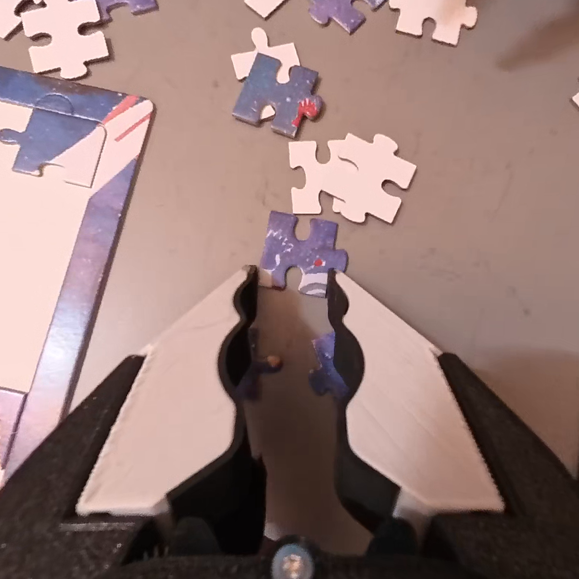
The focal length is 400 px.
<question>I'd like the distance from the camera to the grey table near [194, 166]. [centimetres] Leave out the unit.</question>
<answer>16.6</answer>
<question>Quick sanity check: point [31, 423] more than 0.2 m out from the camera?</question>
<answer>no</answer>
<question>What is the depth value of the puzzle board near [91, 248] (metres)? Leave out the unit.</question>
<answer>0.157</answer>
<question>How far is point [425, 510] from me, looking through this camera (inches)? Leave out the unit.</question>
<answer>2.4</answer>
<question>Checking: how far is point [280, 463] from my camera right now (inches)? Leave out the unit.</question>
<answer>5.6</answer>
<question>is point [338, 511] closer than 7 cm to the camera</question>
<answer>no</answer>
